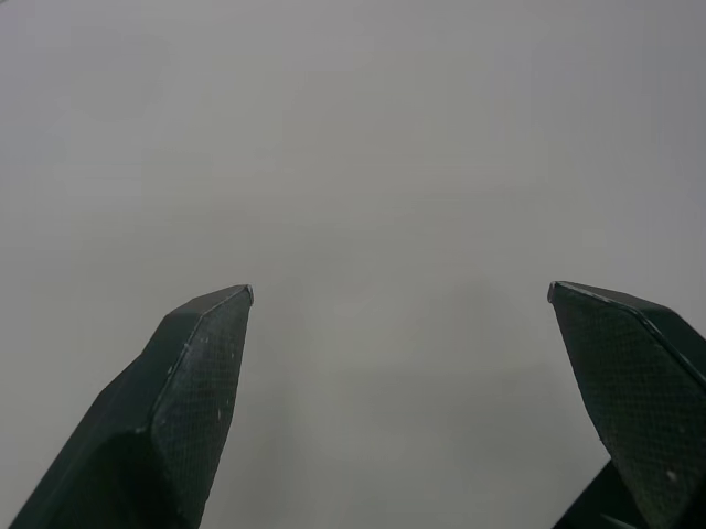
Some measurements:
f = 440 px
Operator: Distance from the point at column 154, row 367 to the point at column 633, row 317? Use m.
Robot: 0.075 m
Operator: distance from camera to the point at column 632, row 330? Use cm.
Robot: 7.1 cm
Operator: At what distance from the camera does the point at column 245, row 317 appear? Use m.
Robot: 0.096 m
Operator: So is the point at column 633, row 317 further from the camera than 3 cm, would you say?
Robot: yes
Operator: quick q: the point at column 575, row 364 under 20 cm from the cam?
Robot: yes
